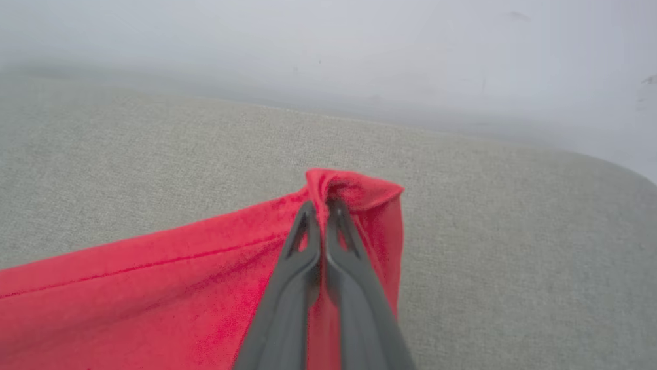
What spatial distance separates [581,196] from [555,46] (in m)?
0.186

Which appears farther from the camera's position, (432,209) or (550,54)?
(550,54)

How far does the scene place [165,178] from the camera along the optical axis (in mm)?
327

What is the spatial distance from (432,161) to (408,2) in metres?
0.191

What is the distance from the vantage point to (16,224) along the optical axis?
298 mm

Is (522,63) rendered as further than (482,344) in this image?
Yes

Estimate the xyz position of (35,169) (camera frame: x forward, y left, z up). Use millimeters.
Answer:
(336, 324, 18)

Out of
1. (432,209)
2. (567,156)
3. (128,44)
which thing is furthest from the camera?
(128,44)

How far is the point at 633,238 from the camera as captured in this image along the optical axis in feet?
0.985

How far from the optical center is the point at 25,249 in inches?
11.16

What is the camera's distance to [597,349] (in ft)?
0.799

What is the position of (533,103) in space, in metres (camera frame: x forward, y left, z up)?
(0.449, -0.288, 0.115)

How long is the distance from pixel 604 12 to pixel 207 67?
1.738 ft

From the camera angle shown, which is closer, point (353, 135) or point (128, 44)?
point (353, 135)

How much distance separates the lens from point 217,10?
16.99 inches

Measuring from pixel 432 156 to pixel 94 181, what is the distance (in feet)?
1.183

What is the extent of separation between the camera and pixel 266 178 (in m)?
0.327

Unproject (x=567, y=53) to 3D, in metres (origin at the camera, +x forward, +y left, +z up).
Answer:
(0.384, -0.289, 0.159)

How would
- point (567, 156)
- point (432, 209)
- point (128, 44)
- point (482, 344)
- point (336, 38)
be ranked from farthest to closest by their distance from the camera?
point (128, 44) → point (336, 38) → point (567, 156) → point (432, 209) → point (482, 344)

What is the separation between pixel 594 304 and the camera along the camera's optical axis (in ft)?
0.861

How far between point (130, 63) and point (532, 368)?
686 mm

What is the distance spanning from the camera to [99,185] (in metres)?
0.322

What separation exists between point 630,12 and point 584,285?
29.6 centimetres
